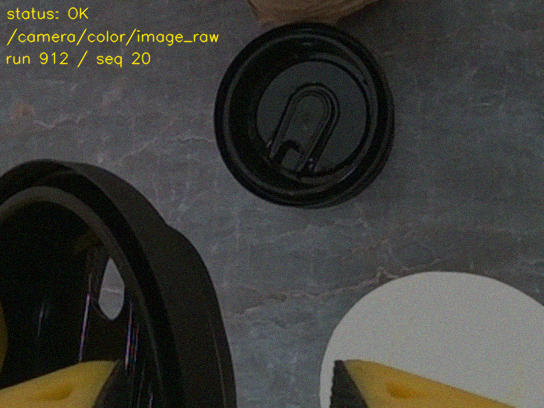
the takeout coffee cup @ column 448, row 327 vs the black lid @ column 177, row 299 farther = the takeout coffee cup
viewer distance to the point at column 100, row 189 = 10.2 cm
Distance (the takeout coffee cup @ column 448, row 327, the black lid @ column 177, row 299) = 14.1 cm
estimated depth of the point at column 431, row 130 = 32.8 cm
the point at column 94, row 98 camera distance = 39.3 cm
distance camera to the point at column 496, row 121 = 31.9 cm
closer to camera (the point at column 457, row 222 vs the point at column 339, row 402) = the point at column 339, row 402
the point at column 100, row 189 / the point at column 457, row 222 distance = 25.1 cm
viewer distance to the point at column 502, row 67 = 32.2 cm
